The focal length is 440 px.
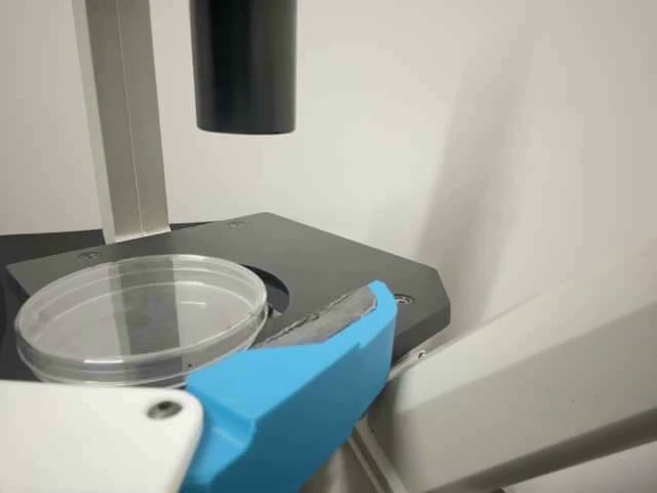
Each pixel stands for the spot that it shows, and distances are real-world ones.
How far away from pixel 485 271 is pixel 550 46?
6.57 inches

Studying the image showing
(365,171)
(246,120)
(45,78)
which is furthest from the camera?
(45,78)

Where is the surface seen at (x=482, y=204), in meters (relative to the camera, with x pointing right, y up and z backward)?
(0.121, 0.032, -0.354)

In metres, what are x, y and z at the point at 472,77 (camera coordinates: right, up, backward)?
(0.109, 0.128, -0.342)

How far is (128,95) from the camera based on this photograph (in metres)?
0.284

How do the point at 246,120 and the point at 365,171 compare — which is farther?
the point at 365,171

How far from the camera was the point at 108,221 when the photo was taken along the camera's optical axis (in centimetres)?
29.8

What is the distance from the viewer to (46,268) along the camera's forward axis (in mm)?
227

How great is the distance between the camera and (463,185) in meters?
0.362

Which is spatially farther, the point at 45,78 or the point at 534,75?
the point at 45,78

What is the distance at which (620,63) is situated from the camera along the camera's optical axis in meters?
0.281

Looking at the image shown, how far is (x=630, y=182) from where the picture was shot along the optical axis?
29.0 centimetres

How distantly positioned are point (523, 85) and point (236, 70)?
8.89 inches

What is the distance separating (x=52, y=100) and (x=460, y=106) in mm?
630

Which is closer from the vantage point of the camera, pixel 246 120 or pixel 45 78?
pixel 246 120

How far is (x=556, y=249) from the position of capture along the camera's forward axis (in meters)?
0.324

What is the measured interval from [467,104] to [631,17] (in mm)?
111

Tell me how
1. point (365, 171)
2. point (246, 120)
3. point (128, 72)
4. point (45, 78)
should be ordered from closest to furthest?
point (246, 120) < point (128, 72) < point (365, 171) < point (45, 78)

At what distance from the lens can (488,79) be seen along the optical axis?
335mm

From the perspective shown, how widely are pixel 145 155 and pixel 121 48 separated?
0.065 m

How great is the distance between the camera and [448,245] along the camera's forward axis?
0.380m

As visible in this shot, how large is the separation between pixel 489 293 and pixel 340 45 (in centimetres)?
25.5

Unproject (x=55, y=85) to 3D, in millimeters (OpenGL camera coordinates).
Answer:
(-411, 240, -680)
